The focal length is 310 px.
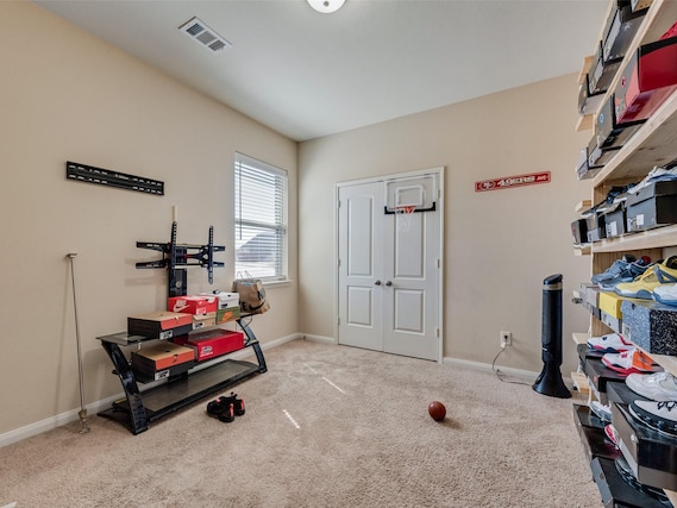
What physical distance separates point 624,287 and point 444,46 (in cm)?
230

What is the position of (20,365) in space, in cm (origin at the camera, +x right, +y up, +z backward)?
(-207, -73, -201)

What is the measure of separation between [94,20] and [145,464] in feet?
9.80

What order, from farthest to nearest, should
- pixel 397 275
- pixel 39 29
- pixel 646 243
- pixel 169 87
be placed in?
1. pixel 397 275
2. pixel 169 87
3. pixel 39 29
4. pixel 646 243

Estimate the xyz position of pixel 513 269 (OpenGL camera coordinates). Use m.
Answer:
(1.75, -0.15, -3.18)

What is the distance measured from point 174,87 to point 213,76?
15.5 inches

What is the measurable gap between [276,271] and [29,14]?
3159 millimetres

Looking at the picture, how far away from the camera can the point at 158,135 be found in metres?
2.81

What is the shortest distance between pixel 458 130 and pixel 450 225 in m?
1.03

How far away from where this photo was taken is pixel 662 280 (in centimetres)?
97

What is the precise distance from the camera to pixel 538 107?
10.0ft

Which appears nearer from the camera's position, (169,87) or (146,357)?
(146,357)

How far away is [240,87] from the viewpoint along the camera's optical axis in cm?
310

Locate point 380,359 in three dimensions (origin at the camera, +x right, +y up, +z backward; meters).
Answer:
(0.48, -1.23, -3.66)

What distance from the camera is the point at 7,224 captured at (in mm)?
1951

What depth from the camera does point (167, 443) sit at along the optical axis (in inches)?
78.2

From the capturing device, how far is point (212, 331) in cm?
303

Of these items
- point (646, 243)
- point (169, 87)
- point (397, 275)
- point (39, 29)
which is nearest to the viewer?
point (646, 243)

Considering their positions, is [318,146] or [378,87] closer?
[378,87]

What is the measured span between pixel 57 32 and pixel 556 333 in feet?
14.8

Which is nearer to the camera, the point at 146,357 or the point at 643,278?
the point at 643,278

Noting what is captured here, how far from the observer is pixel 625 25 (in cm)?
112

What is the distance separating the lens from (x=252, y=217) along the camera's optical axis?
3.88 metres
